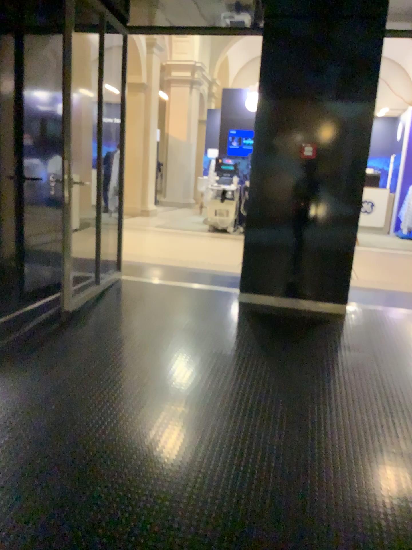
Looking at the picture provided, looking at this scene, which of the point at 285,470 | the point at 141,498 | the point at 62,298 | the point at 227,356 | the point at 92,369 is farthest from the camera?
the point at 62,298

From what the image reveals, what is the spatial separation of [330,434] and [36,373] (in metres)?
1.80

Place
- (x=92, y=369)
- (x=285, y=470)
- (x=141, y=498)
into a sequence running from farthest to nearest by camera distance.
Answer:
(x=92, y=369), (x=285, y=470), (x=141, y=498)

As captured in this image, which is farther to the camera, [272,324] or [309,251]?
[309,251]

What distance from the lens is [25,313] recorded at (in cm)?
364

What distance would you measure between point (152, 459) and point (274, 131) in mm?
3065

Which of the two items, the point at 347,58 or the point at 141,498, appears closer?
the point at 141,498

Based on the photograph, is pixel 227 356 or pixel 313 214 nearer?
pixel 227 356

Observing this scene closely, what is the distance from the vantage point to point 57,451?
2221 millimetres

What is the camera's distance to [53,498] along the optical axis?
1921 mm

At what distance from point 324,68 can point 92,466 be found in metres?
3.55

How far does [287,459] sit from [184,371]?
987 millimetres

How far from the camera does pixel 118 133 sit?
4.87 meters

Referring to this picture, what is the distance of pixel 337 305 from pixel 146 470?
2781 mm

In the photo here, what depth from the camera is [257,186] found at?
4.30 meters

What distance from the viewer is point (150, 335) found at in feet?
11.7

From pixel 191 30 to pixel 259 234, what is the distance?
211 centimetres

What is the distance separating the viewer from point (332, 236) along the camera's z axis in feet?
13.9

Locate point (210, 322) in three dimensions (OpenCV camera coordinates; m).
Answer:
(0.04, 0.45, 3.90)

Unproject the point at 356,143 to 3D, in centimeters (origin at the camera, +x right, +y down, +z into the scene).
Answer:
(133, -110, 406)

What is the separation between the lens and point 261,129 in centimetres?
423

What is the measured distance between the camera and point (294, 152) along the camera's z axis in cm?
417

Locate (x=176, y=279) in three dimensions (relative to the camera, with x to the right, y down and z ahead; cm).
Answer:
(-32, 11, 499)
